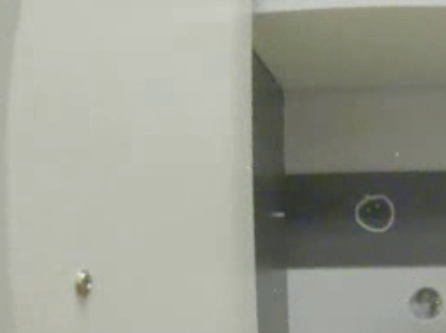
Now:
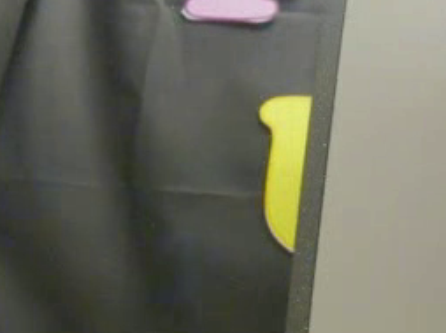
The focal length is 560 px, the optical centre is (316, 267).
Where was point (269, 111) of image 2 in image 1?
hidden
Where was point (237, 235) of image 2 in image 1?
hidden
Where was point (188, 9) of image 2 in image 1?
hidden
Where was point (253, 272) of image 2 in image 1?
hidden
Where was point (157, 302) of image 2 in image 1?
out of view
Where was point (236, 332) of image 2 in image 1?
out of view
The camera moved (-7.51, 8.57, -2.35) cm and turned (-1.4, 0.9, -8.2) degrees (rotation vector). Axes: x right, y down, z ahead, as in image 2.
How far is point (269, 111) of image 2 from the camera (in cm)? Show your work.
In image 1: hidden, so can't triangulate
Depth by eye: about 98.9 cm
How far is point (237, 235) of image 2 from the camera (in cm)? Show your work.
In image 1: hidden, so can't triangulate
Depth by eye: about 100.5 cm
